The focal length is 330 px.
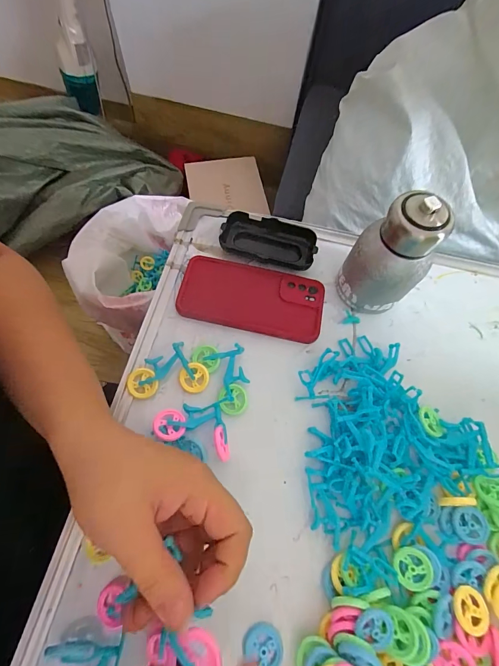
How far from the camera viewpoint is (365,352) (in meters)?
0.36

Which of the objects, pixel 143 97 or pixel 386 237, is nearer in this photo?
pixel 386 237

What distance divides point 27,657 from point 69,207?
2.809ft

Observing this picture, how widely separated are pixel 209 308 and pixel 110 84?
4.054ft

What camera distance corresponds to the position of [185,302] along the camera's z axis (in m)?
0.37

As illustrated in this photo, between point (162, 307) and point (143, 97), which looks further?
point (143, 97)

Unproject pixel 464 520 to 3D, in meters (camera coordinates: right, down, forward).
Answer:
(0.190, 0.165, 0.303)

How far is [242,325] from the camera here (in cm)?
36.6

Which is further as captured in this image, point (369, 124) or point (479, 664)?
point (369, 124)

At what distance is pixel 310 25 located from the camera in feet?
2.66

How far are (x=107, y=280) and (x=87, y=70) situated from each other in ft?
2.48

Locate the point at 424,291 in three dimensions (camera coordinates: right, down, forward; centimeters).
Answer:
(21.2, -5.2, 40.2)

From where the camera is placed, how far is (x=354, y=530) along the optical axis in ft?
0.95

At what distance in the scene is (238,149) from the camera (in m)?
1.03

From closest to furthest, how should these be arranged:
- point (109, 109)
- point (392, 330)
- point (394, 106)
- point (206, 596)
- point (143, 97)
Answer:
point (206, 596) < point (392, 330) < point (394, 106) < point (143, 97) < point (109, 109)

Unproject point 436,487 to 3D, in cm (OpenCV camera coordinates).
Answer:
(16.7, 13.6, 30.4)

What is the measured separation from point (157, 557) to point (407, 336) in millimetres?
324

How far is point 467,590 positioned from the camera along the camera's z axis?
10.91 inches

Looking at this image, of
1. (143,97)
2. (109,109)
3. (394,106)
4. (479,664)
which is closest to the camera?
(479,664)

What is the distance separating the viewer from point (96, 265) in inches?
21.43

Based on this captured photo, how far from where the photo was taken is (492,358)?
0.38 metres

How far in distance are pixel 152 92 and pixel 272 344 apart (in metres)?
0.95

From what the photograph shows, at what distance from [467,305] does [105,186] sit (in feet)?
2.85
